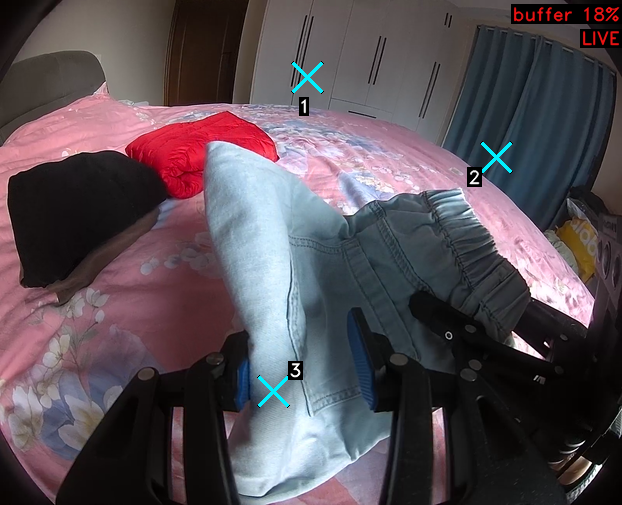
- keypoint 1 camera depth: 69 in
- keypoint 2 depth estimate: 64 in
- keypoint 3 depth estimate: 3 in
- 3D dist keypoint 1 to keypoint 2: 76 in
